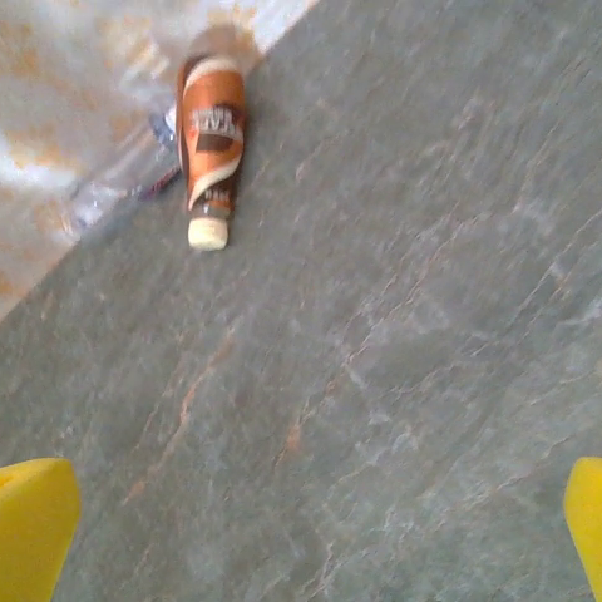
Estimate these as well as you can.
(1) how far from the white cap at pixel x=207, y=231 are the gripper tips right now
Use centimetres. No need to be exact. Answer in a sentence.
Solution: The separation between the fingertips and the white cap at pixel x=207, y=231 measures 34 centimetres.
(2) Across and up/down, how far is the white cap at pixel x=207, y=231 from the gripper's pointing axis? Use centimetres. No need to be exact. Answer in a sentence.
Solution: The in-plane displacement from the gripper axis to the white cap at pixel x=207, y=231 amounts to 9 centimetres left and 6 centimetres down.
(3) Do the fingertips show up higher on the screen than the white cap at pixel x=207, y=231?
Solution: No.
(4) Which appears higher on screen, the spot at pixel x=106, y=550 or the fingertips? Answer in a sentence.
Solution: The fingertips are higher in the photo.
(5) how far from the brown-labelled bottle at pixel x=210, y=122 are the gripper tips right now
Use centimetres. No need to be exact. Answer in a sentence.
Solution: The separation between the fingertips and the brown-labelled bottle at pixel x=210, y=122 measures 37 centimetres.
